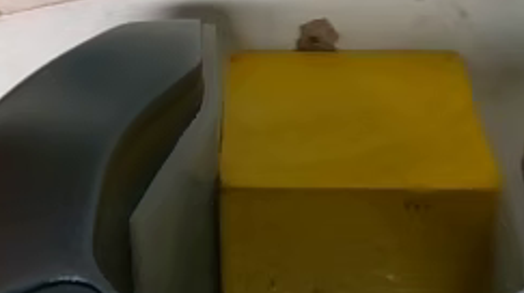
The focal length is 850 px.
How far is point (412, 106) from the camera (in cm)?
12.5
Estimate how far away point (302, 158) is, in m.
0.115
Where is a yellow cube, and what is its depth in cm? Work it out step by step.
Position in the image: (359, 225)
Edges: (221, 205), (499, 205)
Span in pixels = 499 - 221 = 278 px
Actual span: about 3.6 cm
Distance from the camera = focal length * actual span / span in pixels = 850 * 3.6 / 278 = 11.0 cm
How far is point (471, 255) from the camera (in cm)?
11.0
